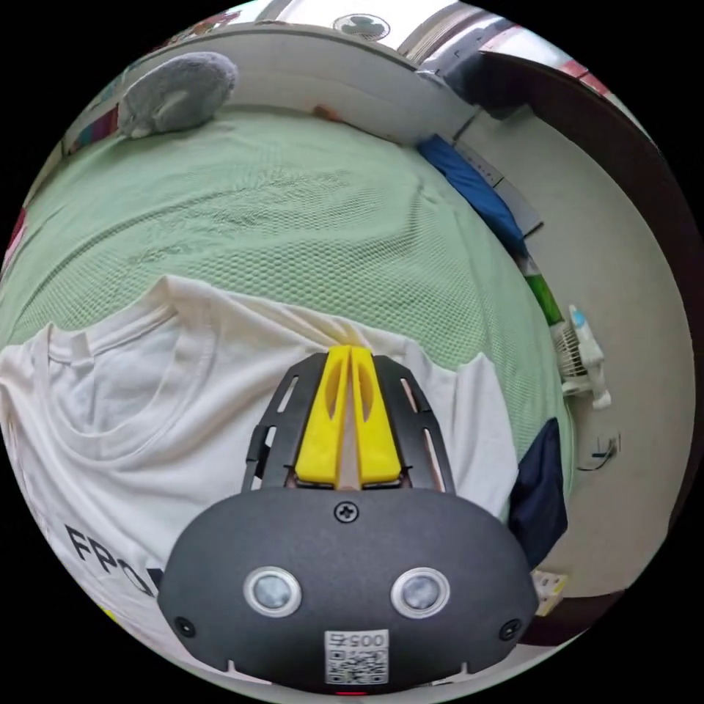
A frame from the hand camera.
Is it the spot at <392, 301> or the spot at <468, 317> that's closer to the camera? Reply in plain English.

Measured from the camera, the closer of the spot at <392, 301> and the spot at <468, 317> is the spot at <392, 301>.

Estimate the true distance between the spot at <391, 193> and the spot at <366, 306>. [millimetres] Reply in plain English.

In the real scene, the spot at <391, 193> and the spot at <366, 306> are separated by 310 mm, point to point.

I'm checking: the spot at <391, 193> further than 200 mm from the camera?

Yes

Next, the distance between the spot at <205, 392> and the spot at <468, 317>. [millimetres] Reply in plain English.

The distance of the spot at <205, 392> from the spot at <468, 317> is about 313 mm.

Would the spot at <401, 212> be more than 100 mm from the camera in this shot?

Yes

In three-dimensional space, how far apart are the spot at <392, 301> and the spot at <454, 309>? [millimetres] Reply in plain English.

Taking depth into account, the spot at <392, 301> and the spot at <454, 309> are 104 mm apart.

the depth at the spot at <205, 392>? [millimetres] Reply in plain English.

The estimated depth of the spot at <205, 392> from the camera is 117 mm.

